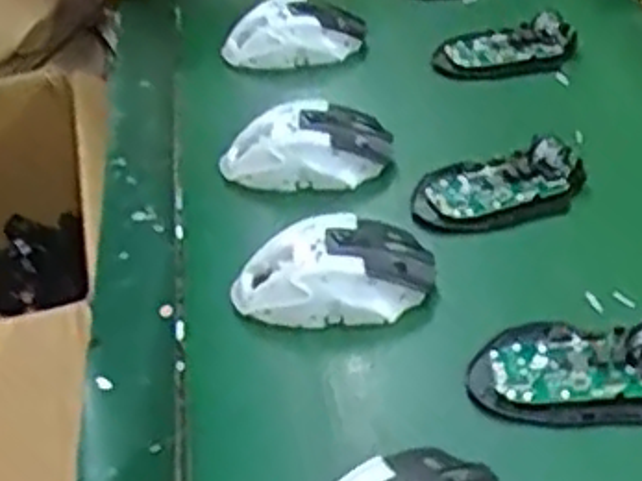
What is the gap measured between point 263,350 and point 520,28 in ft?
1.301

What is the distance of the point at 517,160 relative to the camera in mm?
687

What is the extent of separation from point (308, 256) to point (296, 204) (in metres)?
0.110

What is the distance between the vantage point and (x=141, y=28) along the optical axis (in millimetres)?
924

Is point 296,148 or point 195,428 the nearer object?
point 195,428

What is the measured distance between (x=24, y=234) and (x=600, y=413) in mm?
700

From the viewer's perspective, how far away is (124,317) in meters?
0.617

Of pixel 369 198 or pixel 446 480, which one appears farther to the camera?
pixel 369 198

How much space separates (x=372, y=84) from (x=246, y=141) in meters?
0.152

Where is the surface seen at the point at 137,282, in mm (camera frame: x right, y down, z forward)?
(-110, 25, 639)

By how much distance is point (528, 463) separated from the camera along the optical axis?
19.83 inches

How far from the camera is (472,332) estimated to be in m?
0.575

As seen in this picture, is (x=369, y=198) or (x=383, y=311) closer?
(x=383, y=311)

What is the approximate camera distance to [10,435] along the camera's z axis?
2.704 feet

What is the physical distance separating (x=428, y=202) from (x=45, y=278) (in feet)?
1.770

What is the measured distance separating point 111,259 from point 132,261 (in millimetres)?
17

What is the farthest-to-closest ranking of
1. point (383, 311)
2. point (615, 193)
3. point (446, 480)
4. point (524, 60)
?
point (524, 60), point (615, 193), point (383, 311), point (446, 480)

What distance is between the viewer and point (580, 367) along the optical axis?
21.20 inches

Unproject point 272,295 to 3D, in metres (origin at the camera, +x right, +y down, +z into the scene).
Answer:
(-0.027, 0.031, 0.599)

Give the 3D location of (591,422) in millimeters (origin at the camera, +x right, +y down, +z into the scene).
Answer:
(136, 92, 519)

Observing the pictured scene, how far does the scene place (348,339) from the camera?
59.7cm

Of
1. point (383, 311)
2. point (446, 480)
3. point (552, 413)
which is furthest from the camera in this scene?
point (383, 311)

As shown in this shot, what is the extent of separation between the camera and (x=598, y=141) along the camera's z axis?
2.396 ft
